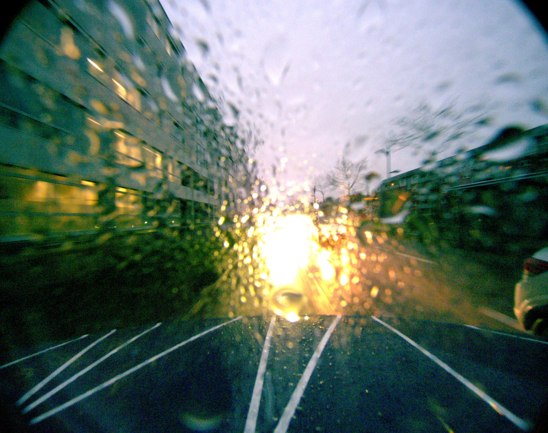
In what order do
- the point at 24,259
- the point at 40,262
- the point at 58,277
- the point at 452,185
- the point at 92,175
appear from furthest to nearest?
1. the point at 452,185
2. the point at 92,175
3. the point at 24,259
4. the point at 40,262
5. the point at 58,277

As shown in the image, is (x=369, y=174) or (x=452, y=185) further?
(x=452, y=185)

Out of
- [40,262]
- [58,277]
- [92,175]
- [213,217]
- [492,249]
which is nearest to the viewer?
[492,249]

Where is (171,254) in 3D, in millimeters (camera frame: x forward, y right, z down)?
(7198, -3888, 1322)

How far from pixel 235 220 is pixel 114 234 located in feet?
105

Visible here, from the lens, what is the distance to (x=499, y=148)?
37074 millimetres

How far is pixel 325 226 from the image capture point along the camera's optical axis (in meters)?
12.4

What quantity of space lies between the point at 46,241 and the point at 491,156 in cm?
6307

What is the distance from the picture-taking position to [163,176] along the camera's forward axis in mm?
15965

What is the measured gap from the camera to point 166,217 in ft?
55.2

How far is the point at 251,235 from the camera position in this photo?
15.4 meters

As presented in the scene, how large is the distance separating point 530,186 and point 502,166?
4946cm

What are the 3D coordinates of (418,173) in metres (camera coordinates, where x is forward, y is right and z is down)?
(59.26, 44.04, -13.87)

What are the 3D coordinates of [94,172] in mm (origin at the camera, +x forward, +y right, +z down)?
(9957, -9331, -2363)

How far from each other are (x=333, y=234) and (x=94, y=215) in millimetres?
13455

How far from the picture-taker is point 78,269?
16.8 feet

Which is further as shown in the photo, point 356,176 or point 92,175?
point 356,176

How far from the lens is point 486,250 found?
2.36 meters

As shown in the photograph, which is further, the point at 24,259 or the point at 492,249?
the point at 24,259

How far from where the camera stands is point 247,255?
8.71m

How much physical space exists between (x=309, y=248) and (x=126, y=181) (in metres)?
11.9

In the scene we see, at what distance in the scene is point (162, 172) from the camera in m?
15.9

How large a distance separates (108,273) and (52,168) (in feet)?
23.4
